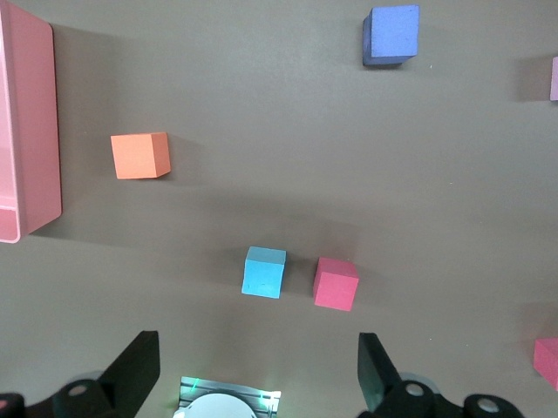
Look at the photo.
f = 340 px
tool tip to the blue block near [390, 28], distance please
[m] No need to be exact. Answer: ~0.42 meters
